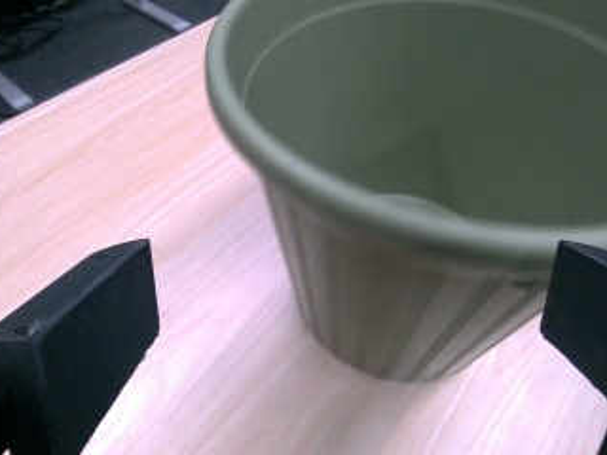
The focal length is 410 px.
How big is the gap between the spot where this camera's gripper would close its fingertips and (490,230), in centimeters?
4.3

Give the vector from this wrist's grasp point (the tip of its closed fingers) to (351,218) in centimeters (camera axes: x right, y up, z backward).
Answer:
(0.3, 1.0, -1.3)

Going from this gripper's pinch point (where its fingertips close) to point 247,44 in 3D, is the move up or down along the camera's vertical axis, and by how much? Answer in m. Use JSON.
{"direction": "up", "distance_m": 0.098}

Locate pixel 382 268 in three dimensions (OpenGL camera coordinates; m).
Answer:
(0.029, -0.015, -0.152)

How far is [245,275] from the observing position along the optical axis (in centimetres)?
33.1

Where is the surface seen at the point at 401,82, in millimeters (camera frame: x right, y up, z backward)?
(66, 99, -278)

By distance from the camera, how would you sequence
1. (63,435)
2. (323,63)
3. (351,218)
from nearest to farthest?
1. (63,435)
2. (351,218)
3. (323,63)

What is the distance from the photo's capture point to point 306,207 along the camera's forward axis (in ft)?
0.433

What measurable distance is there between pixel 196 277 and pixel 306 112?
159 mm

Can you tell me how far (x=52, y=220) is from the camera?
1.220 ft

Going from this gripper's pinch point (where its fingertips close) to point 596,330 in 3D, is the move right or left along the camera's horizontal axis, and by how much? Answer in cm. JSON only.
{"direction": "right", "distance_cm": 4.3}

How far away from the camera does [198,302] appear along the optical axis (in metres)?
0.319

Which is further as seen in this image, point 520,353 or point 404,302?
point 520,353

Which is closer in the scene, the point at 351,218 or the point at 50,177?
the point at 351,218

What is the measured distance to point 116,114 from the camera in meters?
0.461

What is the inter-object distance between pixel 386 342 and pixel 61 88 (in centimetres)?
187.7

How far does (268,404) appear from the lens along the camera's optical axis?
0.273 m

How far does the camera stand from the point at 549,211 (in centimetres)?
24.1

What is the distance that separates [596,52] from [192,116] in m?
0.370

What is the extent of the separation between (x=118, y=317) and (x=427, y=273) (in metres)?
0.103

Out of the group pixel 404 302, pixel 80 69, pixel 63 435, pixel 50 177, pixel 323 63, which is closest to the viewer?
pixel 63 435

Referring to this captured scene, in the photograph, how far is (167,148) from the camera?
424mm

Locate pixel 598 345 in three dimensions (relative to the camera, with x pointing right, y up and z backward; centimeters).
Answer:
(5.5, -2.2, -7.5)

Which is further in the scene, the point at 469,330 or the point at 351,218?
the point at 469,330

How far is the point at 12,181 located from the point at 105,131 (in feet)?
0.327

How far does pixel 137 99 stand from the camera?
0.477 meters

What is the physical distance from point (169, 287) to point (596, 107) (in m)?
0.305
